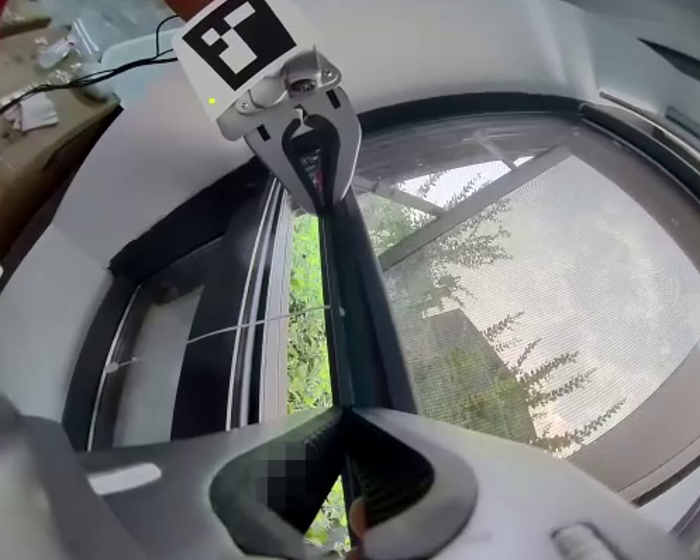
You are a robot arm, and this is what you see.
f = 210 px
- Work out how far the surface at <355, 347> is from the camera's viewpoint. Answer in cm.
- About 12.6 cm.
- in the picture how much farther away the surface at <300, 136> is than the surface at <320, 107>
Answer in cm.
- About 20.9 cm.
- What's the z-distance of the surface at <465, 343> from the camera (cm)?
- About 39.0 cm.
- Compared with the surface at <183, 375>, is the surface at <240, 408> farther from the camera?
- No.
